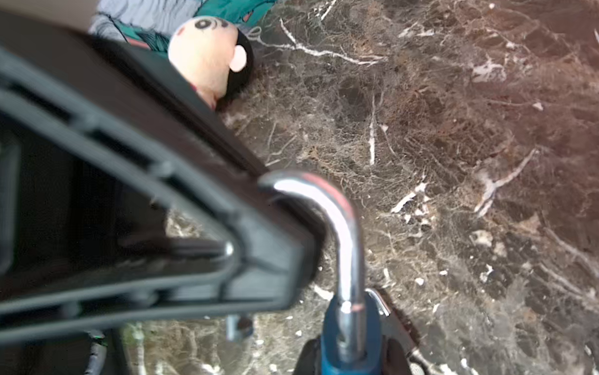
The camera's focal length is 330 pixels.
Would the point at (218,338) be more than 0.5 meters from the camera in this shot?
no
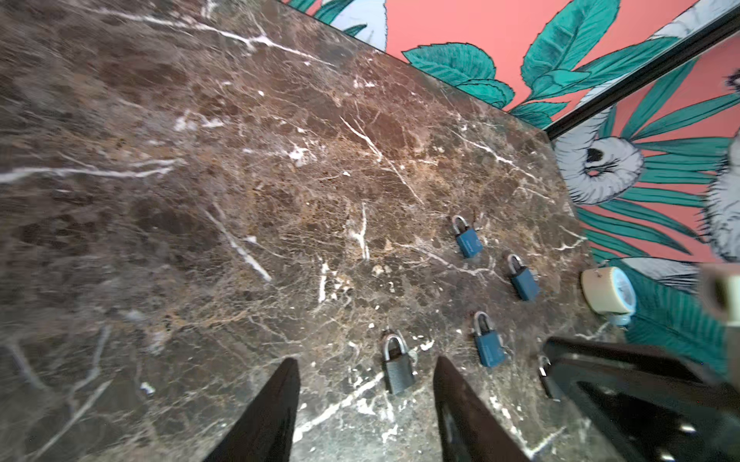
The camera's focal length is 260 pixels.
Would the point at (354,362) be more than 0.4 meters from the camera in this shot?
no
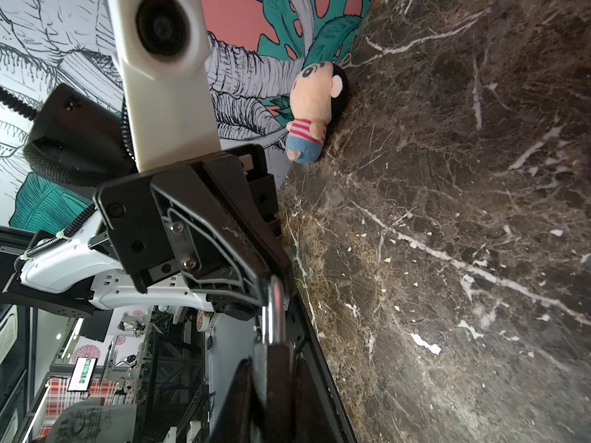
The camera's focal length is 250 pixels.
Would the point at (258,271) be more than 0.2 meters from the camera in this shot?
no
